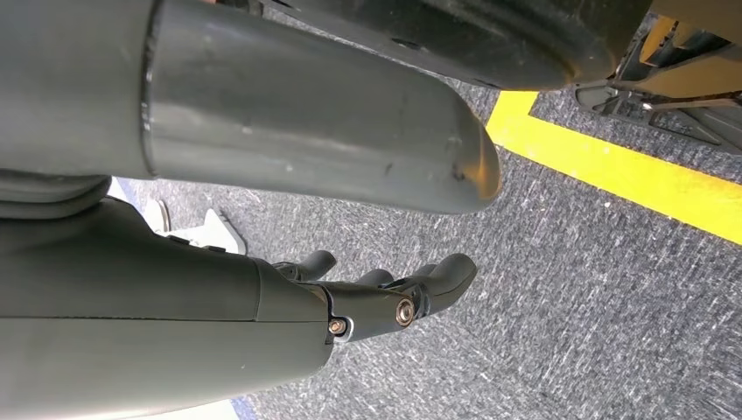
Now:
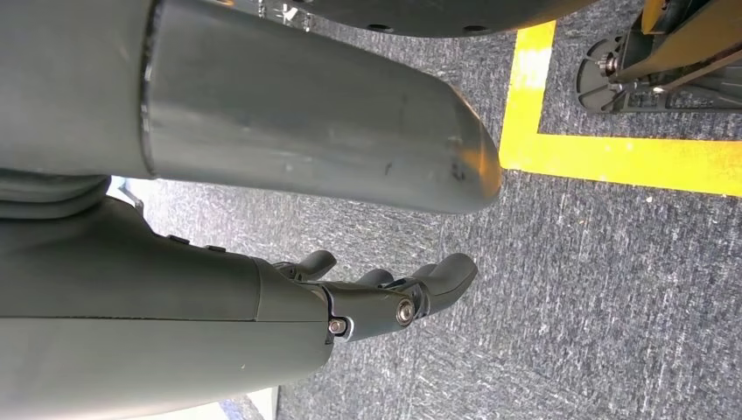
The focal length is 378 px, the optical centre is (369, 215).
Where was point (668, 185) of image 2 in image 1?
[627, 196]
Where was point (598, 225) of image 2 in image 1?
[556, 216]
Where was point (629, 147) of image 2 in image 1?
[606, 151]
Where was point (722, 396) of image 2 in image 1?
[608, 379]
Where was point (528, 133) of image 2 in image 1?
[519, 112]
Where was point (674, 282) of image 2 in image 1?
[603, 281]
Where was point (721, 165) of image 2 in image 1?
[677, 190]
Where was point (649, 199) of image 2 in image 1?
[607, 204]
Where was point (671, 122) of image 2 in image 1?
[650, 138]
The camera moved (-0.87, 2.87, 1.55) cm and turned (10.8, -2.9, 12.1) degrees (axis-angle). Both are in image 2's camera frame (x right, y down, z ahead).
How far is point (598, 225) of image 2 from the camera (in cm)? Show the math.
Same point in image 1: (556, 216)
Lens distortion: small
Without the rotation = (556, 216) rotated by (-10.8, 2.9, -12.1) degrees = (586, 245)
Disparity in y = 245 - 225 = 20 px
Pixels from centre = 245 - 215 = 30 px
Depth = (focal length * move down - pixels from centre * move ahead) / disparity = (378 * 2.87 - 30 * 1.55) / 20 = (1084.86 - 46.5) / 20 = 1038.36 / 20 = 51.9 cm
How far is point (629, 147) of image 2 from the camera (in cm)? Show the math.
Same point in image 1: (606, 151)
Lens distortion: small
Without the rotation = (606, 151) rotated by (-10.8, 2.9, -12.1) degrees = (615, 171)
Disparity in y = 171 - 147 = 24 px
Pixels from centre = 171 - 215 = -44 px
Depth = (focal length * move down - pixels from centre * move ahead) / disparity = (378 * 2.87 - (-44) * 1.55) / 24 = (1084.86 - (-68.2)) / 24 = 1153.06 / 24 = 48.0 cm
